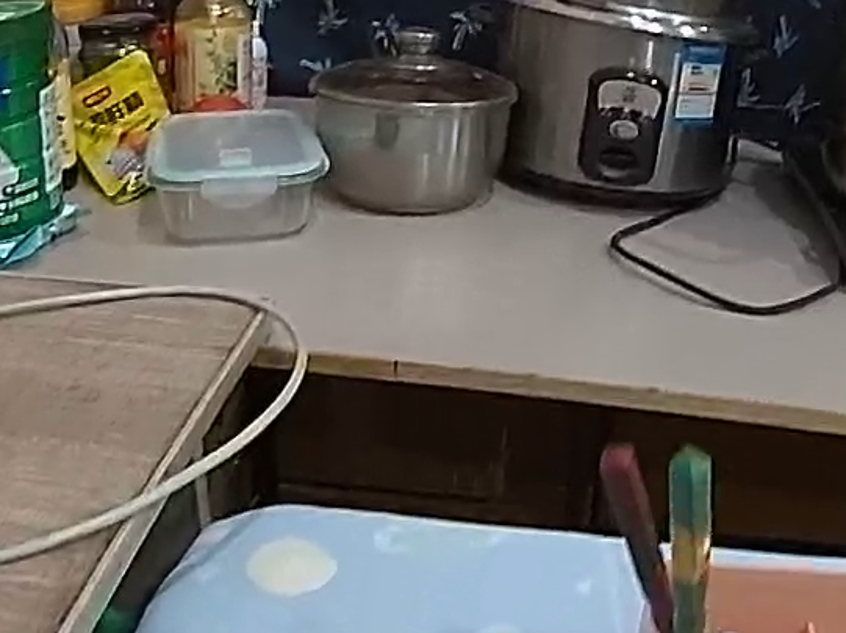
If a printed copy of the photo were rotated by 180 degrees once, where would the rice cooker be, right or left? Answer in JSON.
=> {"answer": "left"}
If the rice cooker were pushed a little toward the left edge of the frame, would it get farther from the centre? Answer in JSON.
=> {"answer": "no"}
